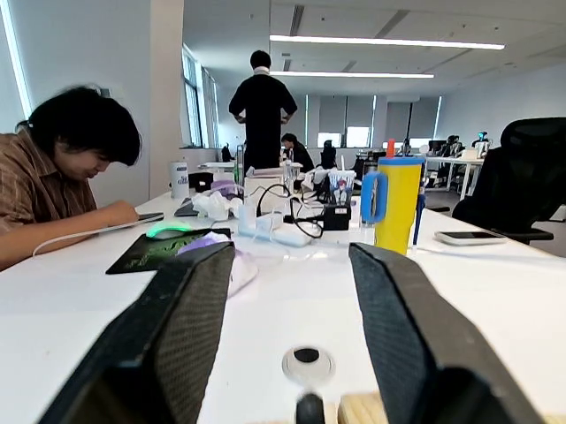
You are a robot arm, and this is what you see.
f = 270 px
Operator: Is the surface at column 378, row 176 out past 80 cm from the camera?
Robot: no
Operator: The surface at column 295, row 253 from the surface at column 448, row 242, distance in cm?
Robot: 37.7 cm
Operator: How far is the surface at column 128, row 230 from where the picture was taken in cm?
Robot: 75.1 cm
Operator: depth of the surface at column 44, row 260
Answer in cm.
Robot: 55.6 cm
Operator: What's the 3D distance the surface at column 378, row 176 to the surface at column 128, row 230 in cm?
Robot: 67.2 cm
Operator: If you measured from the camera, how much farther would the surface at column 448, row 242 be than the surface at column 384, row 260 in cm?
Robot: 57.7 cm
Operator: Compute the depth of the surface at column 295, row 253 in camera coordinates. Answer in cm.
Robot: 60.3 cm
